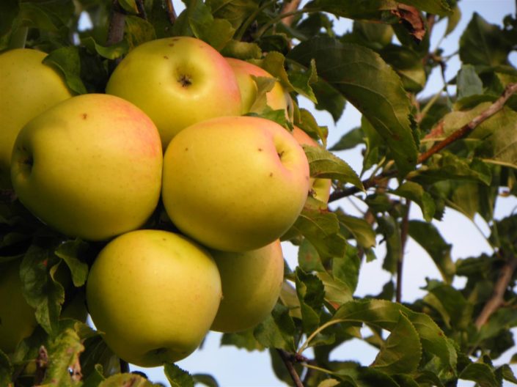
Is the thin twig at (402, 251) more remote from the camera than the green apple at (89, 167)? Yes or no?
Yes.
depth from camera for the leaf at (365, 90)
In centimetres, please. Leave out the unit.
62.8
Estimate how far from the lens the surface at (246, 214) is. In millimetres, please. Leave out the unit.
516
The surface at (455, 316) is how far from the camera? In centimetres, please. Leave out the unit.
88.4
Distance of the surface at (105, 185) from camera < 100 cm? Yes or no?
Yes.
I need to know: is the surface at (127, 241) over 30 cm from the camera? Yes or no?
Yes.
